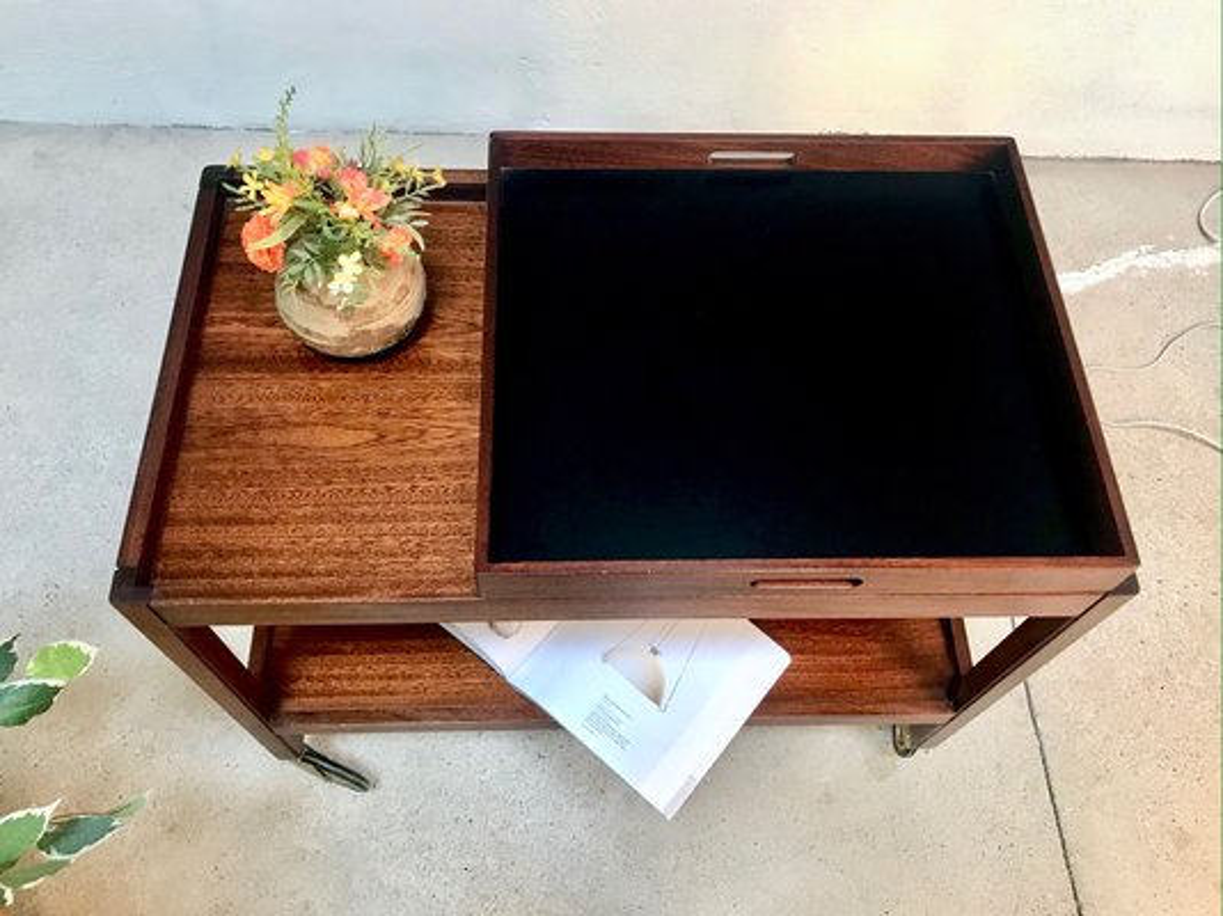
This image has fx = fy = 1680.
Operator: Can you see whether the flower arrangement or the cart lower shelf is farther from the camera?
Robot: cart lower shelf
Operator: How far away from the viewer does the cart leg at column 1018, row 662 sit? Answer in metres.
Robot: 1.4
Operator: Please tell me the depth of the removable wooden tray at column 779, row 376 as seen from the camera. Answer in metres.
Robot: 1.3
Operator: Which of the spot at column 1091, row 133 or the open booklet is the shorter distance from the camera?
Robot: open booklet
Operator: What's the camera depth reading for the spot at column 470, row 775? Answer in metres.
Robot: 1.6
